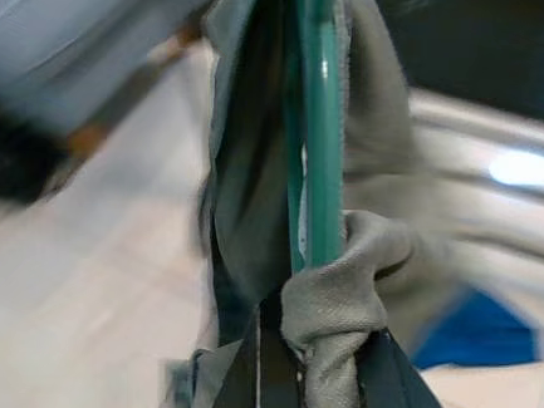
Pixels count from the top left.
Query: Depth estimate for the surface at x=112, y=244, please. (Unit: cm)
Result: The depth is 92.1 cm.
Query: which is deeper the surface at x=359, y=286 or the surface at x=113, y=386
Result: It would be the surface at x=113, y=386.
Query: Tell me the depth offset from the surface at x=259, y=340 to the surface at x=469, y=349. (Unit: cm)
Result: 69.4 cm, approximately.
